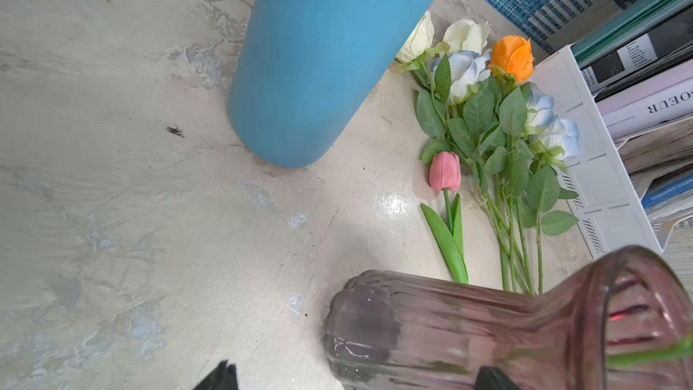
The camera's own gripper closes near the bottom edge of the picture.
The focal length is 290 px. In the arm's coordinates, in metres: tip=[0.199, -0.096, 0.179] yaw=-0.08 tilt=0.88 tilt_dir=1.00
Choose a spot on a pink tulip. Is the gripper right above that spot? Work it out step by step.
Pink tulip: pixel (444, 169)
Going straight down, the gripper lands at: (256, 336)
Gap right in the image ≈ 0.187 m
Gap up in the image ≈ 0.162 m
Image right, in the arm's axes = (cos(yaw), sin(yaw)) = (cos(-0.08), sin(-0.08)) = (0.997, -0.080)
Image up, in the arm's axes = (-sin(yaw), cos(yaw)) = (0.080, 0.997)
Move = gap right * image right + gap up * image up = 0.187 * (0.997, -0.080) + 0.162 * (0.080, 0.997) = (0.199, 0.147) m
Target = tip + move = (0.199, -0.096) + (0.199, 0.147) = (0.398, 0.051) m
Length of the move = sqrt(0.199^2 + 0.147^2) = 0.247 m
Lined up (within 0.02 m)? 0.247 >= 0.02, so no
